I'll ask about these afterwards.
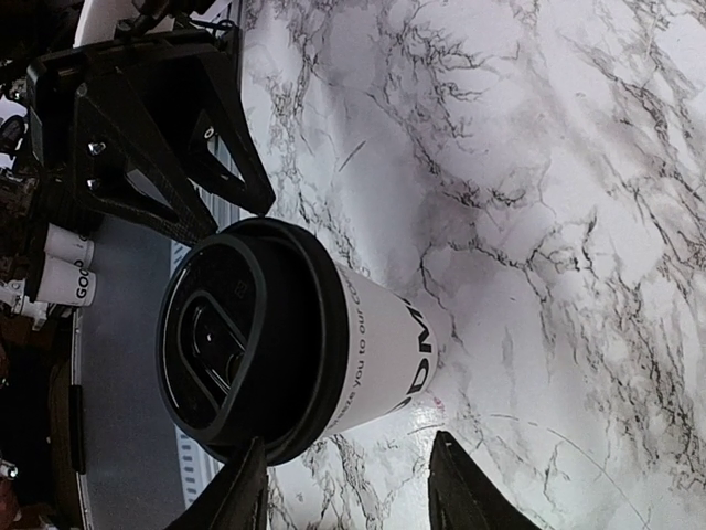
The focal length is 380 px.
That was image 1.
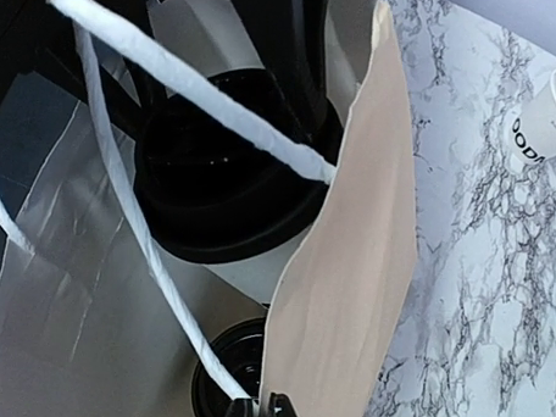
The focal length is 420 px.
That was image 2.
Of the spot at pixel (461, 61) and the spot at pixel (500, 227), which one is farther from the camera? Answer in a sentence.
Depth comparison of the spot at pixel (500, 227) and the spot at pixel (461, 61): the farther is the spot at pixel (461, 61).
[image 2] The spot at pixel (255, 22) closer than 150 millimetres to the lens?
yes
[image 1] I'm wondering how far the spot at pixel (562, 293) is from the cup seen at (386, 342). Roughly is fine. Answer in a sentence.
The Euclidean distance from the cup seen at (386, 342) to the spot at pixel (562, 293) measures 95 millimetres.
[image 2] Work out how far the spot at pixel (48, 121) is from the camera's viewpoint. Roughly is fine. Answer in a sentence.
In camera coordinates, the spot at pixel (48, 121) has a depth of 407 millimetres.
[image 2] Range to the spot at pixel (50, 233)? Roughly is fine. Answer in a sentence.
The camera is separated from the spot at pixel (50, 233) by 149 millimetres.
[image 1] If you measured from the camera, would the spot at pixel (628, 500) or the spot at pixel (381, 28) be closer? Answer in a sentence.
Of the spot at pixel (628, 500) and the spot at pixel (381, 28), the shallower in depth is the spot at pixel (628, 500).
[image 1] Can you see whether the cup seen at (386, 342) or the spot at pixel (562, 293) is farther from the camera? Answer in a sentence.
Out of the cup seen at (386, 342) and the spot at pixel (562, 293), the one further from the camera is the spot at pixel (562, 293).
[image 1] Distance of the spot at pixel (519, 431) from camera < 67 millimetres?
no
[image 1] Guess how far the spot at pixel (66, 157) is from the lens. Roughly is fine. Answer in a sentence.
The photo places the spot at pixel (66, 157) at a depth of 144 millimetres.
